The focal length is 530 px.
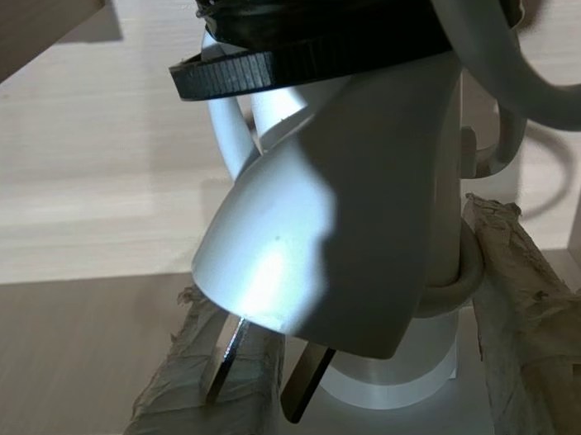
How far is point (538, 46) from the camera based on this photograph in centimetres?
24.3

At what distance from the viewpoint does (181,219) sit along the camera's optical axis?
30.0cm

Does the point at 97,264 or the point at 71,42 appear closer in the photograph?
the point at 71,42

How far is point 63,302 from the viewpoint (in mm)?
334

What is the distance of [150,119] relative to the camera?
0.27 m

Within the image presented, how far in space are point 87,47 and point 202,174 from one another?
78mm

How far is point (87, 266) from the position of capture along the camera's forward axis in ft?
1.05

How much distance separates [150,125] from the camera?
0.27 meters

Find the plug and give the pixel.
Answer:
[312, 276]

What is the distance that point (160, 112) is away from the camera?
0.27m

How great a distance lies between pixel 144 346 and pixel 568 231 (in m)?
0.25

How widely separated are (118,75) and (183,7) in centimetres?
4.5

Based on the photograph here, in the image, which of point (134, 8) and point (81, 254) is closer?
point (134, 8)

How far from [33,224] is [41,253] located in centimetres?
2.0

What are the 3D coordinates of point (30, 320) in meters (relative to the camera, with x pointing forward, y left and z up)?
(0.328, 0.155, -0.062)

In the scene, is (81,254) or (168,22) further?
(81,254)

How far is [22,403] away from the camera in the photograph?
28.7 centimetres

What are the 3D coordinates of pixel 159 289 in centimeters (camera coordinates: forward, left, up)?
(33.4, 8.0, -4.4)
